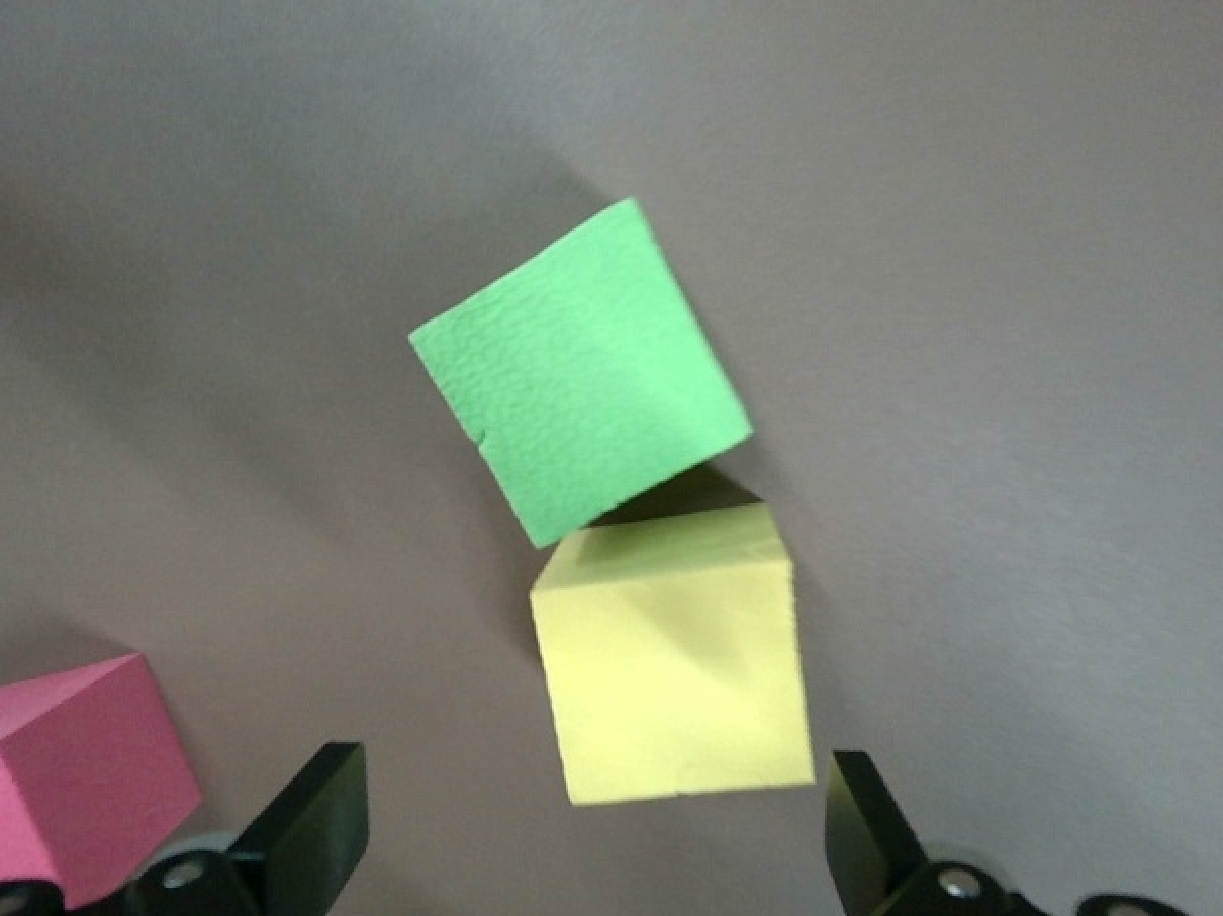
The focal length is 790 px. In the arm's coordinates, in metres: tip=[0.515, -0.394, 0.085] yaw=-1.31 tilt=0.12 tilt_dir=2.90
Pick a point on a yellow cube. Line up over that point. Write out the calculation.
Yellow cube: pixel (674, 652)
Spot straight below the gripper: (613, 719)
Error right in the picture ≈ 0.015 m
Error up in the picture ≈ 0.018 m
Picture right, in the arm's axes = (cos(yaw), sin(yaw)) = (cos(-1.31), sin(-1.31)) = (0.258, -0.966)
Picture up, in the arm's axes = (-sin(yaw), cos(yaw)) = (0.966, 0.258)
Move = error right × picture right + error up × picture up = 0.015 × (0.258, -0.966) + 0.018 × (0.966, 0.258) = (0.021, -0.010) m
Target = tip + move = (0.515, -0.394) + (0.021, -0.010) = (0.536, -0.404) m
Length of the move = √(0.021² + (-0.010)²) = 0.023 m
Lined up to begin with (within 0.02 m)? 0.023 ≥ 0.02, so no
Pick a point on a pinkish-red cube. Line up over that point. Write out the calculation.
Pinkish-red cube: pixel (75, 767)
Spot straight below the gripper: (613, 719)
Error right in the picture ≈ -0.166 m
Error up in the picture ≈ -0.030 m
Picture right, in the arm's axes = (cos(yaw), sin(yaw)) = (cos(-1.31), sin(-1.31)) = (0.258, -0.966)
Picture up, in the arm's axes = (-sin(yaw), cos(yaw)) = (0.966, 0.258)
Move = error right × picture right + error up × picture up = -0.166 × (0.258, -0.966) + (-0.030) × (0.966, 0.258) = (-0.072, 0.153) m
Target = tip + move = (0.515, -0.394) + (-0.072, 0.153) = (0.443, -0.241) m
Length of the move = √((-0.072)² + 0.153²) = 0.169 m
Lined up to begin with (within 0.02 m)? 0.169 ≥ 0.02, so no
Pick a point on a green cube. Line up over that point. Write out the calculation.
Green cube: pixel (581, 371)
Spot straight below the gripper: (613, 719)
Error right in the picture ≈ -0.005 m
Error up in the picture ≈ 0.085 m
Picture right, in the arm's axes = (cos(yaw), sin(yaw)) = (cos(-1.31), sin(-1.31)) = (0.258, -0.966)
Picture up, in the arm's axes = (-sin(yaw), cos(yaw)) = (0.966, 0.258)
Move = error right × picture right + error up × picture up = -0.005 × (0.258, -0.966) + 0.085 × (0.966, 0.258) = (0.081, 0.027) m
Target = tip + move = (0.515, -0.394) + (0.081, 0.027) = (0.596, -0.367) m
Length of the move = √(0.081² + 0.027²) = 0.085 m
Lined up to begin with (within 0.02 m)? 0.085 ≥ 0.02, so no
